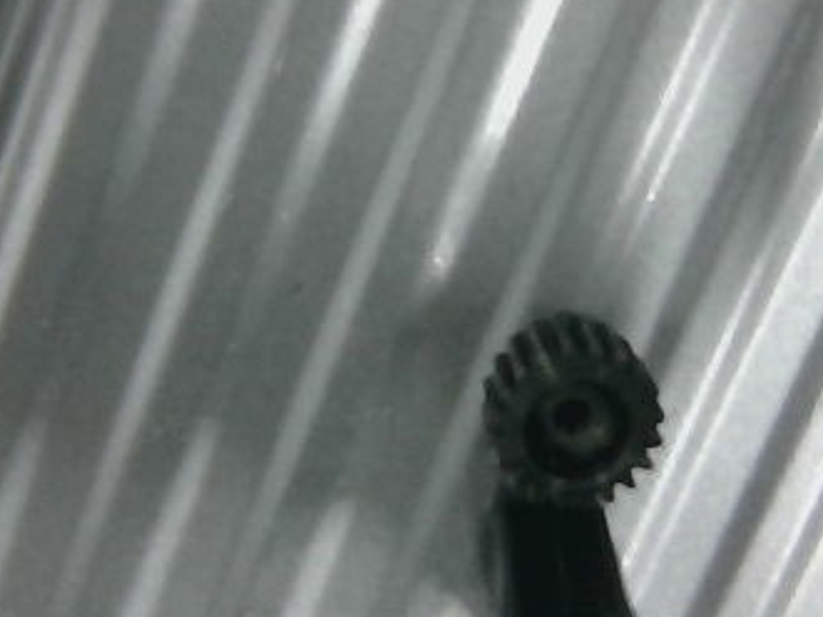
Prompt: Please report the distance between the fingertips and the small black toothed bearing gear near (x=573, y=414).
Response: It's 0.031 m.

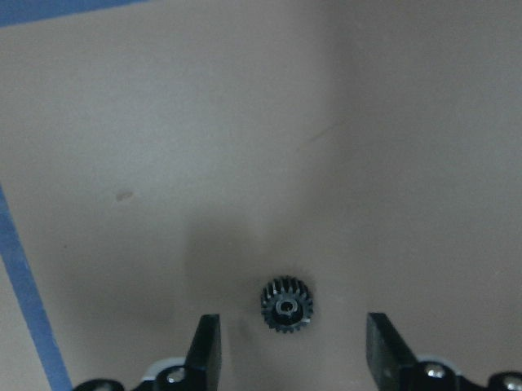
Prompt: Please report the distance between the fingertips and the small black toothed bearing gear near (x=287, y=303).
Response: It's 0.012 m.

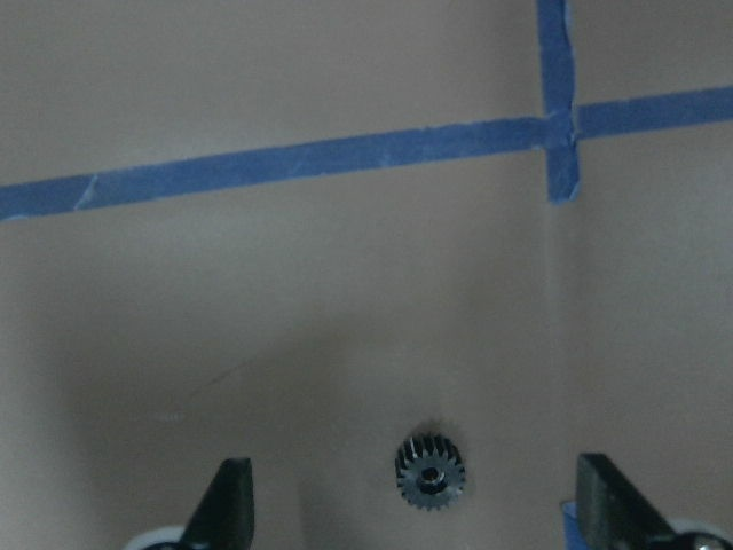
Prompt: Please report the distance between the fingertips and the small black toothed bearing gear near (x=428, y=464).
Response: It's 0.009 m.

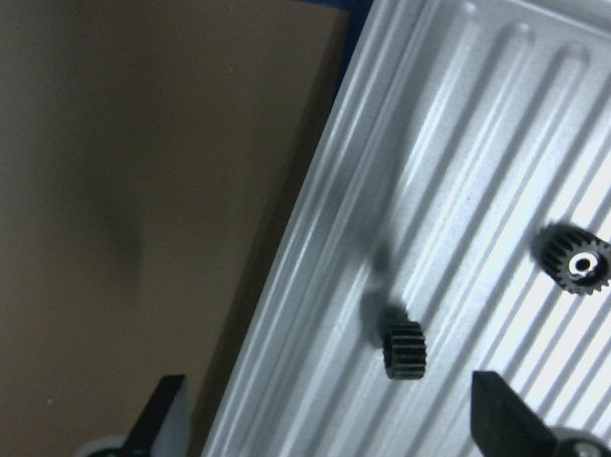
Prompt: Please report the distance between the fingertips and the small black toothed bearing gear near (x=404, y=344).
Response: It's 0.036 m.

